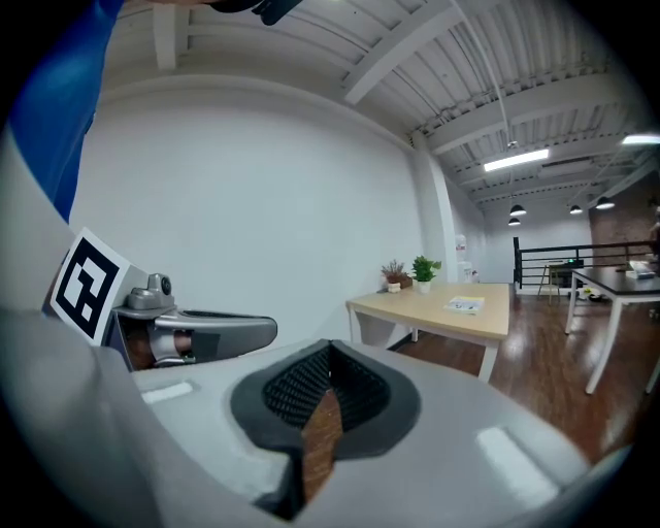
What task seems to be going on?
Unclear; the gripper isn't visibly handling anything.

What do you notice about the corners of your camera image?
They're dark, from the fisheye lens.

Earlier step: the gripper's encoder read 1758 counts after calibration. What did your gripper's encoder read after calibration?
1758 counts

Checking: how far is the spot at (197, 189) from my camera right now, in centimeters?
roughly 70 cm

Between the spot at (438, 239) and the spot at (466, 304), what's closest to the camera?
the spot at (466, 304)

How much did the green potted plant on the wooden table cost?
I can't tell the plant's price from a photo.

